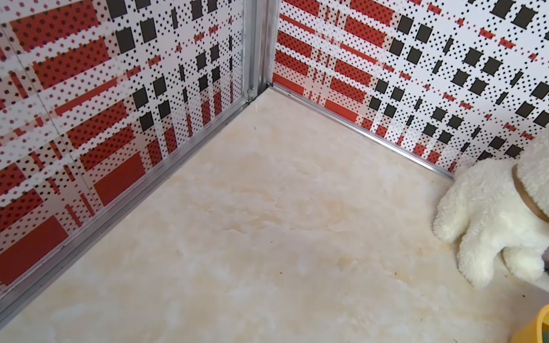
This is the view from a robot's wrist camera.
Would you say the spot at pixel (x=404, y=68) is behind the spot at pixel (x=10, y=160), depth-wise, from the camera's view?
Yep
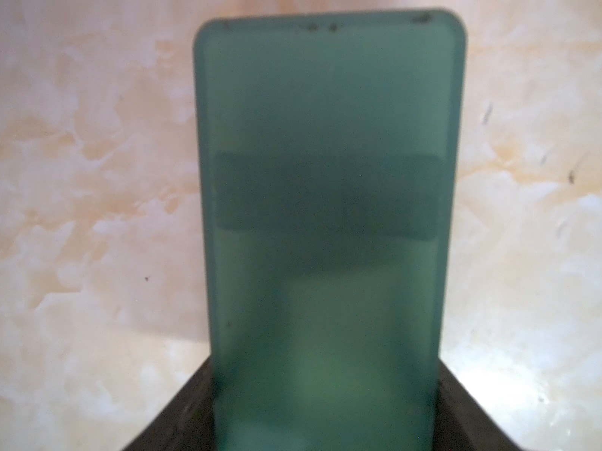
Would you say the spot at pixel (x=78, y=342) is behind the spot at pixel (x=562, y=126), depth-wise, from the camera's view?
Yep
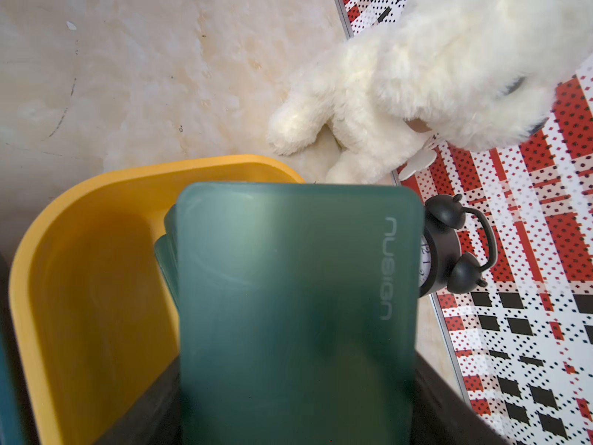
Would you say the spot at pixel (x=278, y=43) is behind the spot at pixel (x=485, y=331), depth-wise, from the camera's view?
Nope
